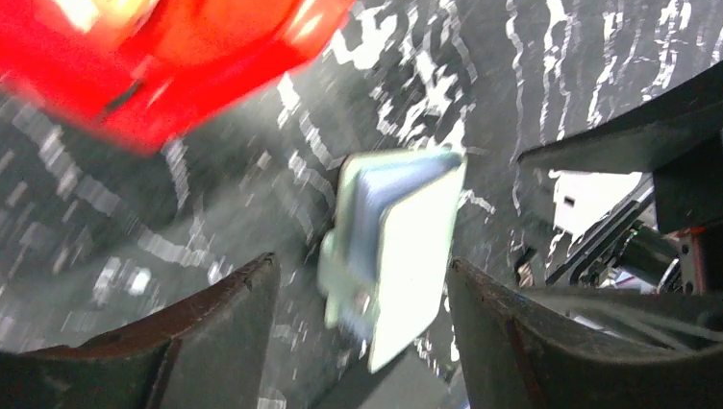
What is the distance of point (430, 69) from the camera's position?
20.7cm

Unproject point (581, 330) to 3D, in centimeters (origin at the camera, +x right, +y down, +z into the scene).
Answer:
(4.3, 2.5, 8.0)

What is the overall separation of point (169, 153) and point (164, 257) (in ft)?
0.145

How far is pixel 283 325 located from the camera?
8.88 inches

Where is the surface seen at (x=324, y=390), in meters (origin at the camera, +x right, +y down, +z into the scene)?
(-0.025, 0.125, 0.276)

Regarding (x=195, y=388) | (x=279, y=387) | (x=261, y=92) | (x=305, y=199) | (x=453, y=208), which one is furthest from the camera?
(x=279, y=387)

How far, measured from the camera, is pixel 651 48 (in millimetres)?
343

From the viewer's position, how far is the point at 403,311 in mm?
219

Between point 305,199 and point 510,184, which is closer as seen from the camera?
point 305,199

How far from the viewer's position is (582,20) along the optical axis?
26.6cm

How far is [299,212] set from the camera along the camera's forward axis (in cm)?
19.8

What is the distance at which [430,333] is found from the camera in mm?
331

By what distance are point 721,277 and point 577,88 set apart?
0.171 metres

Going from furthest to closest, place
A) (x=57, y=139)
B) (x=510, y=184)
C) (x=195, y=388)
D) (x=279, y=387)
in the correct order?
1. (x=510, y=184)
2. (x=279, y=387)
3. (x=57, y=139)
4. (x=195, y=388)

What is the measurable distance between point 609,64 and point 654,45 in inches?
2.81

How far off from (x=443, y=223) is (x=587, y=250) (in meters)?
0.334

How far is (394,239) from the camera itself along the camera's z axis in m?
0.186

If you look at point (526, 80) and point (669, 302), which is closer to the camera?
point (669, 302)

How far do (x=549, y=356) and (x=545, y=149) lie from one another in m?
0.174

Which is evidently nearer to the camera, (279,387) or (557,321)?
(557,321)

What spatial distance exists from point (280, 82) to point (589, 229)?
0.397m

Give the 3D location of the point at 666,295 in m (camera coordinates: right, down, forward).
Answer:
(0.126, 0.037, 0.166)

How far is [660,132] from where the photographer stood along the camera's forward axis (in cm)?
18.7
